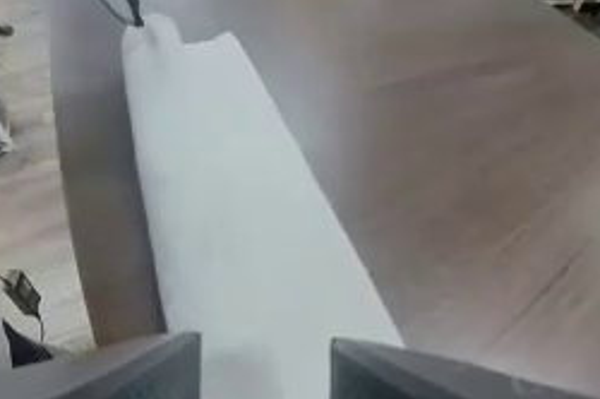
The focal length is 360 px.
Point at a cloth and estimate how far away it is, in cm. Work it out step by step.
Pixel: (258, 268)
Endpoints: (157, 264), (336, 220)
Apparent span = sqrt((336 - 157)**2 + (264 - 220)**2) = 184 px
Real span ~ 10.3 cm
Distance from the camera = focal length * real span / apparent span = 360 * 10.3 / 184 = 20.2 cm
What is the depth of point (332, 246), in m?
0.20
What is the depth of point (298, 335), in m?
0.16
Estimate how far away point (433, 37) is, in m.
0.37
